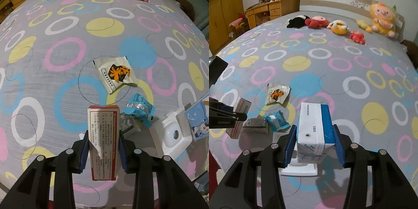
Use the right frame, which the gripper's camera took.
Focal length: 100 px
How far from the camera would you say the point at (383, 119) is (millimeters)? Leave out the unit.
265
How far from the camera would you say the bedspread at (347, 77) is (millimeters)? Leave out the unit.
345
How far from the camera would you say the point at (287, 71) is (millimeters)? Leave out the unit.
345
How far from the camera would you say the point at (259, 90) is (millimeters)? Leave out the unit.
298
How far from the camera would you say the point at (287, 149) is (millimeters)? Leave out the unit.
76
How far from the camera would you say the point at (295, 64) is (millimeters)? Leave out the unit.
366
